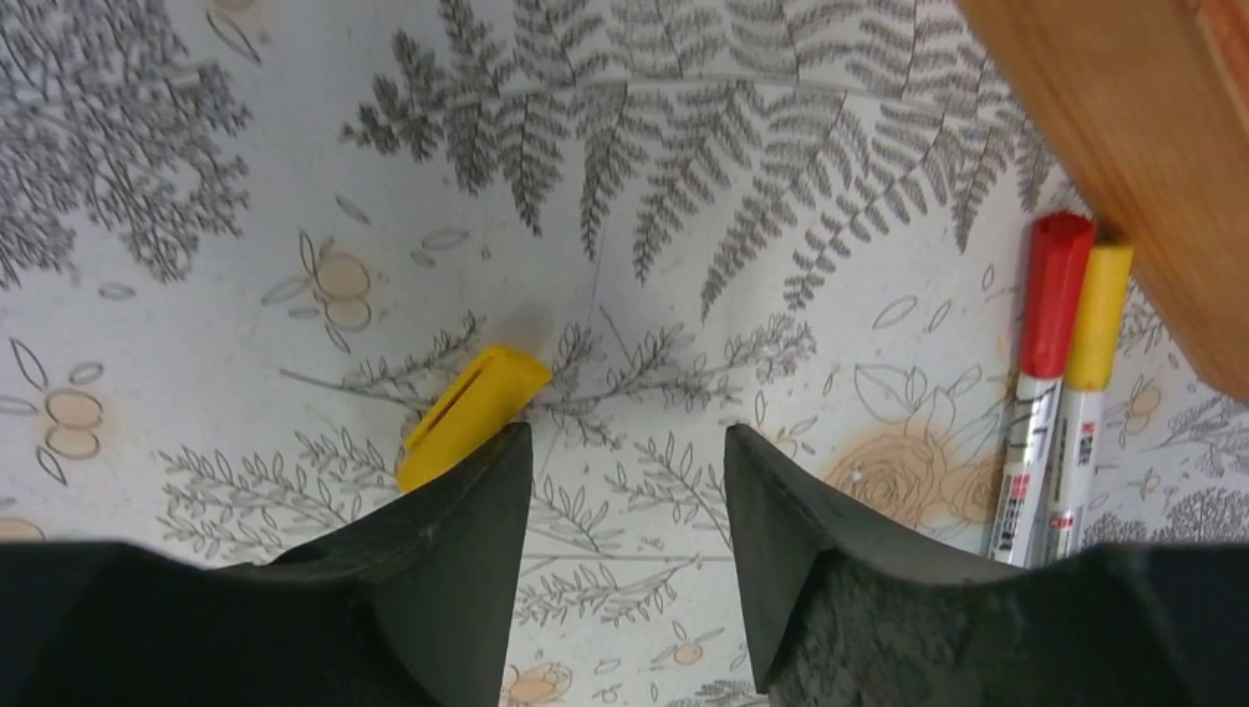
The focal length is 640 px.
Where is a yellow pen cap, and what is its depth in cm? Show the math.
Pixel: (505, 376)
Edges: (399, 488), (527, 353)
Size in the image = sqrt((527 - 399)**2 + (488 - 353)**2) = 186 px
Actual size ~ 4.3 cm
Distance from the camera = focal length * actual size / size in the image = 640 * 4.3 / 186 = 14.8 cm
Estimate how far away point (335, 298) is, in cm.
13.0
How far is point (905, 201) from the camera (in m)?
0.15
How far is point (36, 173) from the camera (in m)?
0.11
